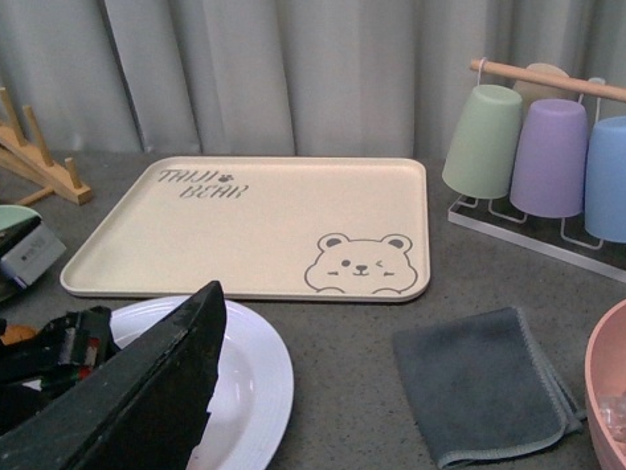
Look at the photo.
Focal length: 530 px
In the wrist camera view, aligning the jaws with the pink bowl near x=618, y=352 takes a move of 6.4 in to the right and 9.3 in down.
